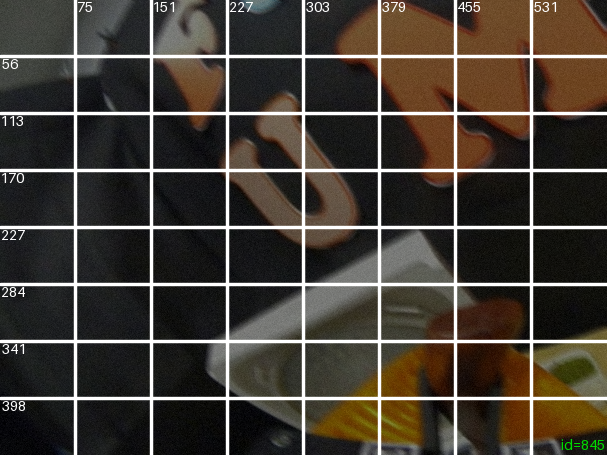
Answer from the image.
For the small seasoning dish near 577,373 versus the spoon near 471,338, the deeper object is the small seasoning dish.
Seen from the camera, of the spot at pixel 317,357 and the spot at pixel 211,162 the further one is the spot at pixel 211,162.
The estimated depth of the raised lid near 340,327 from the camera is 24.1 centimetres.
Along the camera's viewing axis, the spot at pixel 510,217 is 46.6 centimetres out.
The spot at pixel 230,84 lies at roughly 66.8 centimetres from the camera.
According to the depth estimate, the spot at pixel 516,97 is 37.3 centimetres from the camera.
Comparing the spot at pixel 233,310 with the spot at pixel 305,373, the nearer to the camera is the spot at pixel 305,373.
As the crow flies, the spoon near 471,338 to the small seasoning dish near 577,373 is 50.5 centimetres.
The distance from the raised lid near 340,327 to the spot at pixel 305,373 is 6.8 centimetres.
